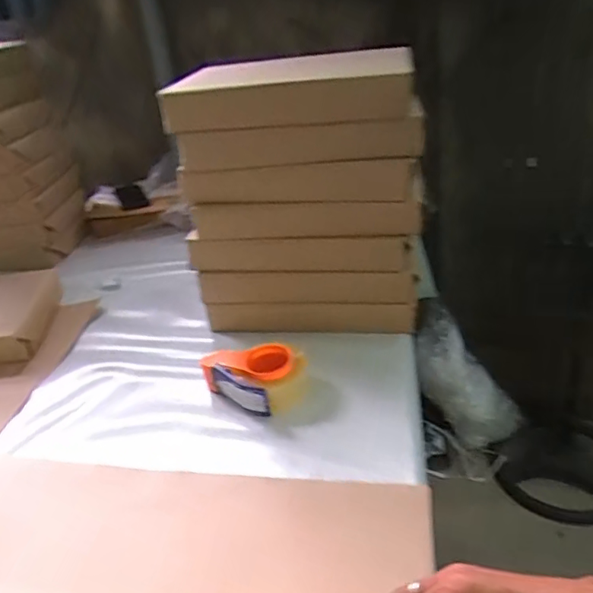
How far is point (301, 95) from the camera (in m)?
0.899
